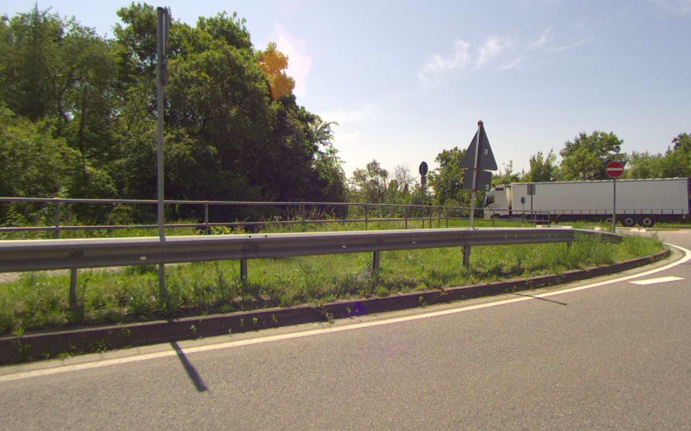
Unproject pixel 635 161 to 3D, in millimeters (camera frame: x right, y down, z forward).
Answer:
(29694, -5303, 48147)

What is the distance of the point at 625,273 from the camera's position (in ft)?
30.3

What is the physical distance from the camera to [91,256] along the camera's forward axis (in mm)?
4900

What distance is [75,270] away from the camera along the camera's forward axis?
5.92 meters

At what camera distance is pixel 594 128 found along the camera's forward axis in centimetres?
5560

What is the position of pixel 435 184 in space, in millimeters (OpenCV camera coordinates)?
(12185, -4051, 64025)

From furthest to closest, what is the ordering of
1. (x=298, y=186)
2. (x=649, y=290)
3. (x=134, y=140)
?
1. (x=298, y=186)
2. (x=134, y=140)
3. (x=649, y=290)

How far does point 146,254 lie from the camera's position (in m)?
5.23

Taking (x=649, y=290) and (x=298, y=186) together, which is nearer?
(x=649, y=290)

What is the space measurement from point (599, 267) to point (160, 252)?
8.44 metres

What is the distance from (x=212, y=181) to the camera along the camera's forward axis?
20414 millimetres

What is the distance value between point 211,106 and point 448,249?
1489 centimetres

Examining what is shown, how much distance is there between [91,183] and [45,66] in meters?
7.77

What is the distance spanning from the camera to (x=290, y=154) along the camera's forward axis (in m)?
28.8

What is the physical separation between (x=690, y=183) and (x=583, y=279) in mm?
38282

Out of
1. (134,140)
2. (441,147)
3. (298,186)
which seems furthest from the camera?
(441,147)

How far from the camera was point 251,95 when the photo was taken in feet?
73.3

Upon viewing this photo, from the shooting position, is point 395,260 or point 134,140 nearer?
point 395,260

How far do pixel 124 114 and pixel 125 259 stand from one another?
16.3 m

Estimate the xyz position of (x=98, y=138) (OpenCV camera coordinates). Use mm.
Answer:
(-10072, -3021, 18971)

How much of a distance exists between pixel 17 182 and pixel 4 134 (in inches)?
124

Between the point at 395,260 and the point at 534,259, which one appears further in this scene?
the point at 534,259

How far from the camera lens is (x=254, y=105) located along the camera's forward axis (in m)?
22.5
